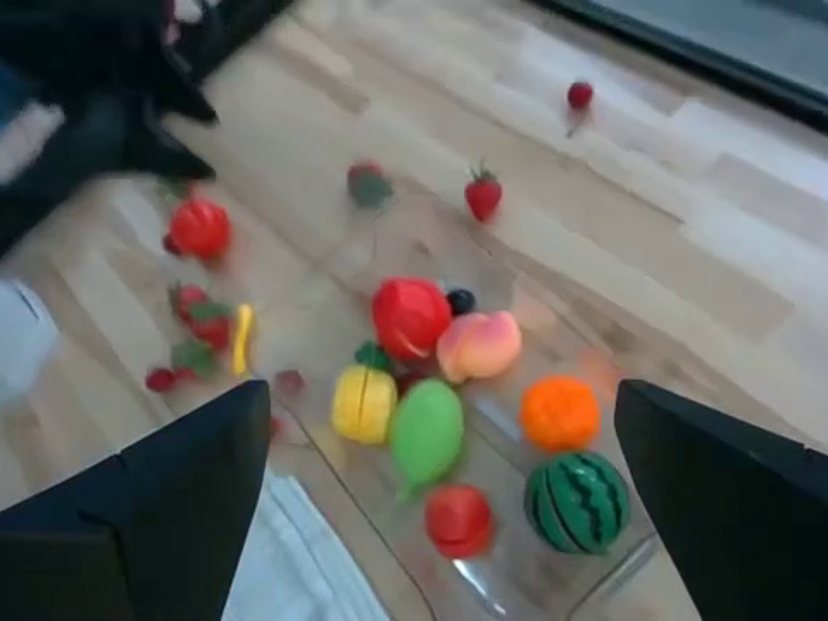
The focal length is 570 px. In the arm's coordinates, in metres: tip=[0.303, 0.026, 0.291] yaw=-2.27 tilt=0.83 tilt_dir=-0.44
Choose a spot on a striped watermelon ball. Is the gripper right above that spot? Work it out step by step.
Striped watermelon ball: at (575, 492)
Where the gripper would land: (543, 514)
Error right in the image ≈ 0.019 m
Error up in the image ≈ 0.011 m
Image right, in the arm's axes = (cos(yaw), sin(yaw)) = (cos(-2.27), sin(-2.27)) = (-0.644, -0.765)
Image up, in the arm's axes = (-sin(yaw), cos(yaw)) = (0.765, -0.644)
Move = error right × image right + error up × image up = 0.019 × (-0.644, -0.765) + 0.011 × (0.765, -0.644) = (-0.004, -0.022) m
Goal = tip + move = (0.303, 0.026) + (-0.004, -0.022) = (0.299, 0.004) m
Distance to move = √((-0.004)² + (-0.022)²) = 0.022 m
Lined up (within 0.02 m)? 0.022 ≥ 0.02, so no
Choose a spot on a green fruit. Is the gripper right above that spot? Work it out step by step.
Green fruit: at (426, 440)
Where the gripper would land: (543, 514)
Error right in the image ≈ -0.072 m
Error up in the image ≈ 0.048 m
Image right, in the arm's axes = (cos(yaw), sin(yaw)) = (cos(-2.27), sin(-2.27)) = (-0.644, -0.765)
Image up, in the arm's axes = (-sin(yaw), cos(yaw)) = (0.765, -0.644)
Move = error right × image right + error up × image up = -0.072 × (-0.644, -0.765) + 0.048 × (0.765, -0.644) = (0.083, 0.024) m
Goal = tip + move = (0.303, 0.026) + (0.083, 0.024) = (0.386, 0.050) m
Distance to move = √(0.083² + 0.024²) = 0.086 m
Lined up (within 0.02 m)? 0.086 ≥ 0.02, so no
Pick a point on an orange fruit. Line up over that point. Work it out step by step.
Orange fruit: at (559, 411)
Where the gripper would land: (543, 514)
Error right in the image ≈ 0.016 m
Error up in the image ≈ 0.063 m
Image right, in the arm's axes = (cos(yaw), sin(yaw)) = (cos(-2.27), sin(-2.27)) = (-0.644, -0.765)
Image up, in the arm's axes = (-sin(yaw), cos(yaw)) = (0.765, -0.644)
Move = error right × image right + error up × image up = 0.016 × (-0.644, -0.765) + 0.063 × (0.765, -0.644) = (0.038, -0.053) m
Goal = tip + move = (0.303, 0.026) + (0.038, -0.053) = (0.341, -0.027) m
Distance to move = √(0.038² + (-0.053)²) = 0.065 m
Lined up before moving (within 0.02 m)? 0.065 ≥ 0.02, so no
